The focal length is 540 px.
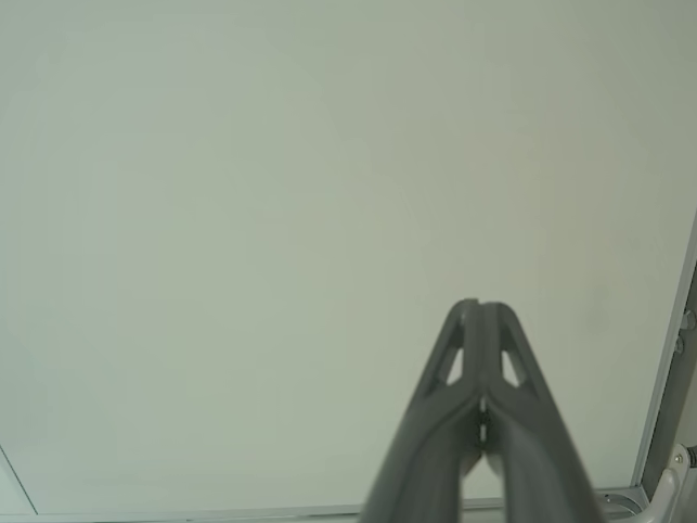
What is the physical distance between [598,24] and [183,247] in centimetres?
64.4

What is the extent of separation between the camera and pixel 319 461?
995 mm

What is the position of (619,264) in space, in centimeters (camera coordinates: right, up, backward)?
(41.4, -0.4, -75.4)

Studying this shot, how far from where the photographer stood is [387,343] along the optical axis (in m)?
0.867

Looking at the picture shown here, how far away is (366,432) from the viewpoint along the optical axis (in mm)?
954

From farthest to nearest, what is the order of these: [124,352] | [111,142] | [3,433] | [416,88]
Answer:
[3,433] > [124,352] > [111,142] > [416,88]

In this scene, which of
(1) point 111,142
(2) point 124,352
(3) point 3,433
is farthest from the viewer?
(3) point 3,433

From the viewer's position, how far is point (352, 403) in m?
0.928

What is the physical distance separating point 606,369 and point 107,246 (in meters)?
0.802

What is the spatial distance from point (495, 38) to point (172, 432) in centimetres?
83.0

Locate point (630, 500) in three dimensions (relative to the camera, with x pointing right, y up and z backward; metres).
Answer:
(0.542, -0.470, -0.935)

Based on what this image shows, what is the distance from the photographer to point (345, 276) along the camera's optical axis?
821 millimetres

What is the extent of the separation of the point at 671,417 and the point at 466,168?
2.108 ft

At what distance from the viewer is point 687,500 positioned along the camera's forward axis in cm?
85.3

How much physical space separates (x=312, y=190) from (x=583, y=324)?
1.553 feet

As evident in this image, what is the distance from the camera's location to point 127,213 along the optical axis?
2.672ft

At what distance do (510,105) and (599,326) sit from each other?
1.282 feet

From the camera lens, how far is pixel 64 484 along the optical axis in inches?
42.50

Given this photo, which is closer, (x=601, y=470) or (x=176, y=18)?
(x=176, y=18)

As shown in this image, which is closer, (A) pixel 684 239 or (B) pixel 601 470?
(A) pixel 684 239

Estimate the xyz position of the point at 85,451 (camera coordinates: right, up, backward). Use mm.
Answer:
(-458, -339, -1036)

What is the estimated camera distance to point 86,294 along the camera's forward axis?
882mm
